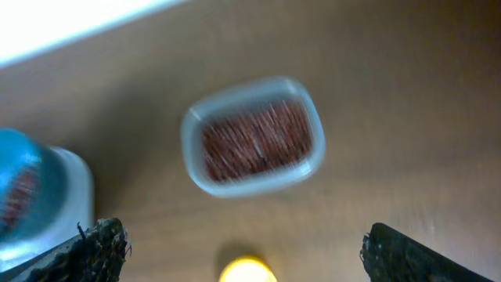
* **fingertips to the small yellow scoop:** 9.9 in
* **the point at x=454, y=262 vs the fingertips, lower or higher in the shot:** lower
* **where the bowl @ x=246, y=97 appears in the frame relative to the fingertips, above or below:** above
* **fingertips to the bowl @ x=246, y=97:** 9.6 in
